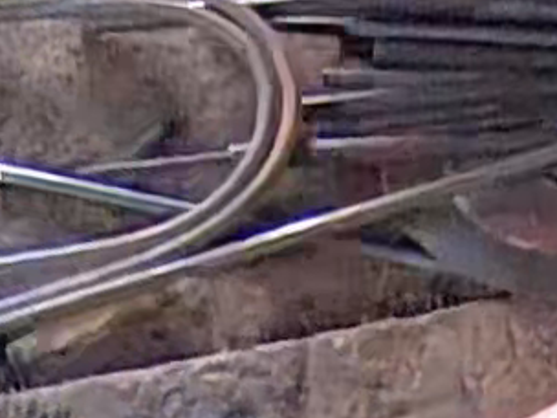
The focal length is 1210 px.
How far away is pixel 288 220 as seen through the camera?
719 millimetres

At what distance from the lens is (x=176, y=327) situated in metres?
0.723

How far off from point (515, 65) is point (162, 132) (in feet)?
0.731

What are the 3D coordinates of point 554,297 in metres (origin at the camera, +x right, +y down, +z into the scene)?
(0.150, 0.049, 0.681)

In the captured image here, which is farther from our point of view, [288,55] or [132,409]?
[288,55]

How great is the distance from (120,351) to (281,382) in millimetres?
119

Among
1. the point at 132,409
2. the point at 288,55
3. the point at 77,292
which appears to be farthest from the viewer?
the point at 288,55

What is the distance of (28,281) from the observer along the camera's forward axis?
2.352 feet

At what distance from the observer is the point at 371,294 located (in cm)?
73.5

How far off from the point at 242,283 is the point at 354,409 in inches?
4.70

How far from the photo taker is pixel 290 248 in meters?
0.721

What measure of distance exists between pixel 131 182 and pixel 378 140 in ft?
0.515

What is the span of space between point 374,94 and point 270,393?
225 millimetres

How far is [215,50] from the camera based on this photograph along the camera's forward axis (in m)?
0.821

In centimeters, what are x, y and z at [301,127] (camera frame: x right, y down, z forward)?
(1.4, -5.0, 76.9)

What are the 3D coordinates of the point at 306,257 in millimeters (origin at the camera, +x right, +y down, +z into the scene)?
(17, 29, 726)

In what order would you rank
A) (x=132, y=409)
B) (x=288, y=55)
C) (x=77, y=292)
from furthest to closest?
(x=288, y=55)
(x=77, y=292)
(x=132, y=409)

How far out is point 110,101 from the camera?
819mm

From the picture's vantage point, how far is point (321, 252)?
0.727 metres

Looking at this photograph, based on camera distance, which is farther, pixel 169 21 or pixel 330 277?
pixel 169 21

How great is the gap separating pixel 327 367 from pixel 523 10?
262 mm

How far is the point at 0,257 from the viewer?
727 millimetres
